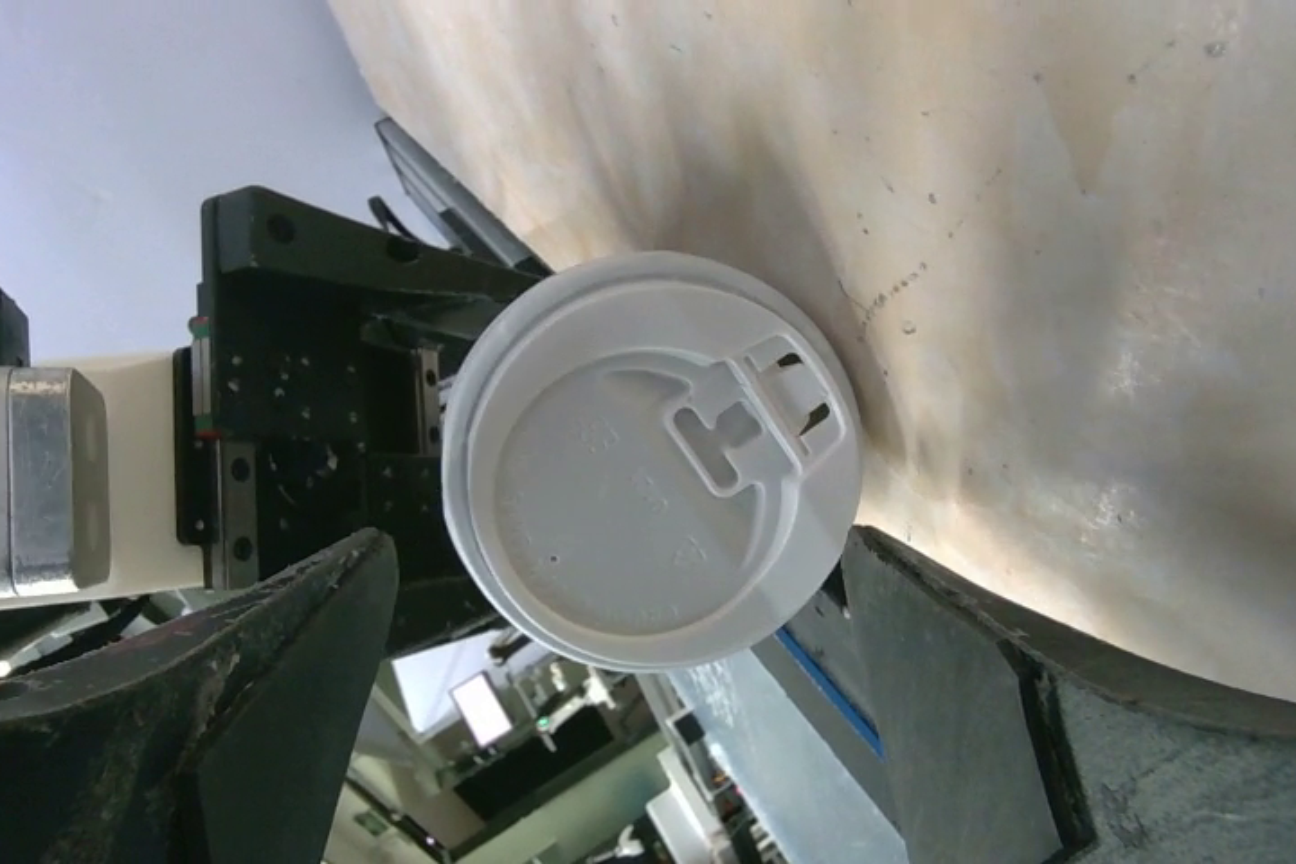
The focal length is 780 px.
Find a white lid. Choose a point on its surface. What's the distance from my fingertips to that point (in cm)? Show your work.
Where the fingertips would meet: pixel (618, 545), depth: about 14.9 cm
White lid: pixel (652, 459), depth: about 16.0 cm
Forward = object depth - fingertip depth = 16.0 - 14.9 = 1.1 cm
Right of the fingertips: about 0.7 cm
Down from the fingertips: about -1.6 cm
Distance = sqrt(forward^2 + right^2 + down^2) = sqrt(1.1^2 + 0.7^2 + (-1.6)^2) = 2.1 cm
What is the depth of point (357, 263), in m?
0.20
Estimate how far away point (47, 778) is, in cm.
6.0
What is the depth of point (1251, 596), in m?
0.10
